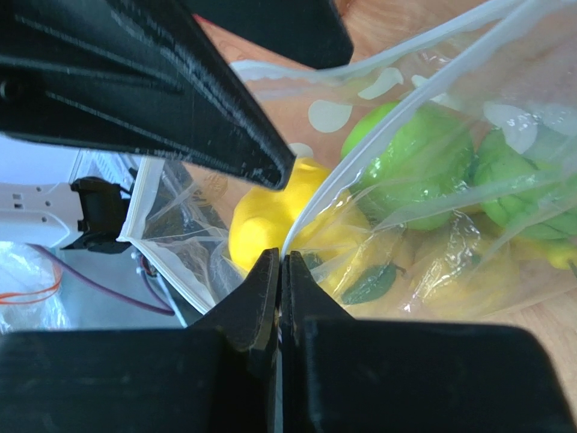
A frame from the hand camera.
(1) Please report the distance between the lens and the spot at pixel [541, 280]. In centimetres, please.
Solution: 27.2 cm.
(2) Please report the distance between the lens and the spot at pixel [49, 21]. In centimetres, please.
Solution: 8.3 cm.
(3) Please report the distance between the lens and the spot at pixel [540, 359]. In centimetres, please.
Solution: 3.3 cm.
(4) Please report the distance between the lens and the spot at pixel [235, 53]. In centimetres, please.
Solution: 47.5 cm.
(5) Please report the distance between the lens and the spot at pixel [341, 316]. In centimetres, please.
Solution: 8.6 cm.
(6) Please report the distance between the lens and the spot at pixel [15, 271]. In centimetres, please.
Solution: 64.5 cm.
